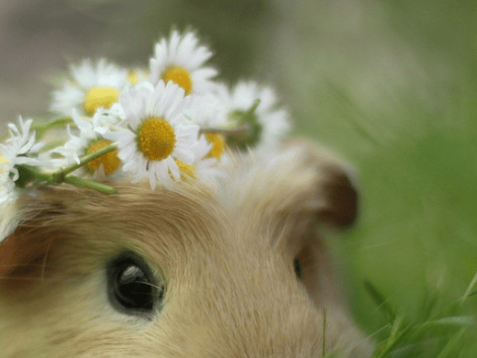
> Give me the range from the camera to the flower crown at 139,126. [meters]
0.163m from the camera.
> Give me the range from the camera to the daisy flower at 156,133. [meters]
0.163m from the camera.
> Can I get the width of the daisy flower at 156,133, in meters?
I'd put it at 0.021m.
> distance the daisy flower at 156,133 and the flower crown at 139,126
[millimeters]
approx 4mm
